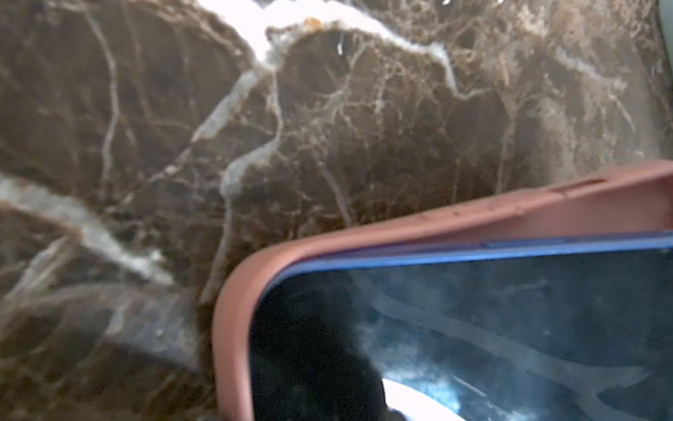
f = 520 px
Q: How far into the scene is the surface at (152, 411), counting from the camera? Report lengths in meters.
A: The estimated depth of the surface at (152, 411) from the camera is 0.10 m.
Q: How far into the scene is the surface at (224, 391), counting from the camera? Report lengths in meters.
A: The estimated depth of the surface at (224, 391) from the camera is 0.09 m.
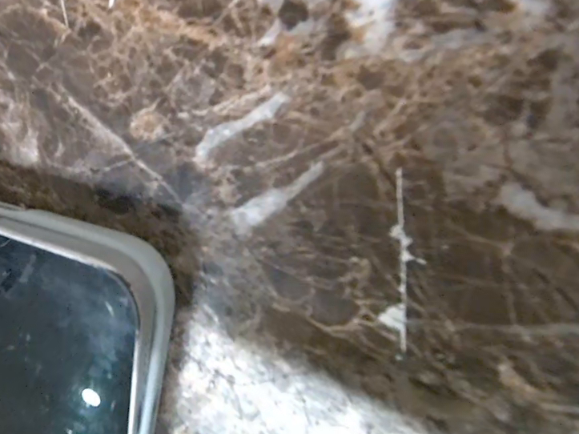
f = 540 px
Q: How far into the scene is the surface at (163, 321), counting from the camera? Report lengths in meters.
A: The estimated depth of the surface at (163, 321) from the camera is 0.12 m.
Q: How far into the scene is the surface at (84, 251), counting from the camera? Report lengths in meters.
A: The estimated depth of the surface at (84, 251) from the camera is 0.11 m.
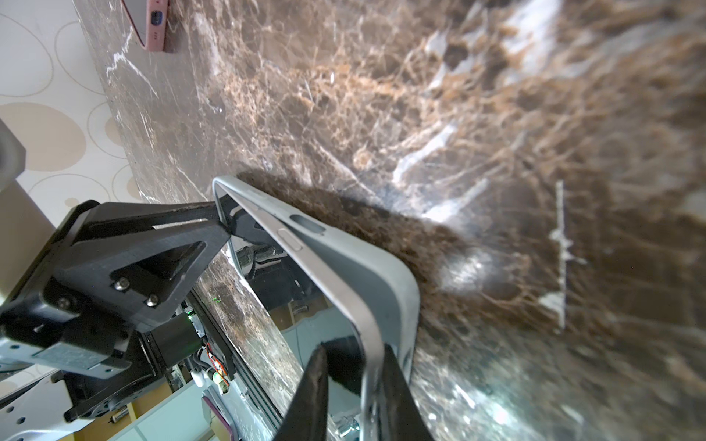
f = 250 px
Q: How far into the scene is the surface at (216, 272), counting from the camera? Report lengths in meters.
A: The estimated depth of the surface at (216, 272) from the camera is 0.28 m.
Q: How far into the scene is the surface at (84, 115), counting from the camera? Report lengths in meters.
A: The estimated depth of the surface at (84, 115) from the camera is 0.44 m.
